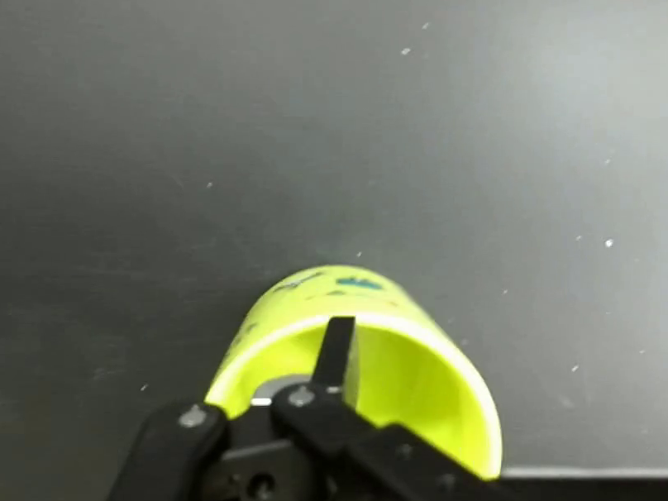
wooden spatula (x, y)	no wooden spatula in view
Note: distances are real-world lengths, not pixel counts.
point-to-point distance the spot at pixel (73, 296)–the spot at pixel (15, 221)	0.034 metres
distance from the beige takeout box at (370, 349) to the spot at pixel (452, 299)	not in view
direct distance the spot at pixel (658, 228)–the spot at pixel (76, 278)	0.246 metres
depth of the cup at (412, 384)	0.246 metres
